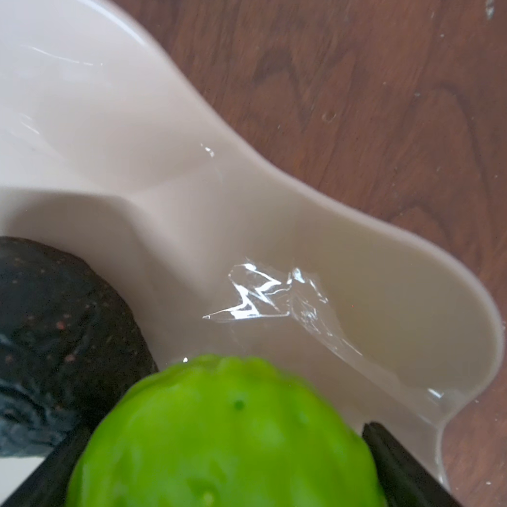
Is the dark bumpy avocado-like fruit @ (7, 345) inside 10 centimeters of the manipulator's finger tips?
yes
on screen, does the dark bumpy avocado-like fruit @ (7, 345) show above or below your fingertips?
above
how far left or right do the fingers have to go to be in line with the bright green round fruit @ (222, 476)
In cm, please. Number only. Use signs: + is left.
0.2
